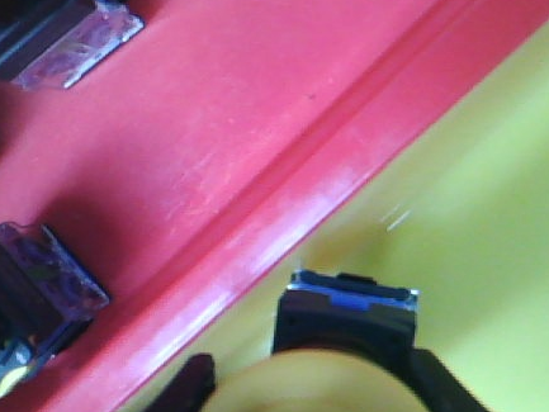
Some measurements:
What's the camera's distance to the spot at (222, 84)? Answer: 18.2 centimeters
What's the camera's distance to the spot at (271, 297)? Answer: 17.0 centimeters
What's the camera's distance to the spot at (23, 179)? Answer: 20.1 centimeters
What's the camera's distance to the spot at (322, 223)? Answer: 14.6 centimeters
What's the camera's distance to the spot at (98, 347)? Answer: 16.9 centimeters
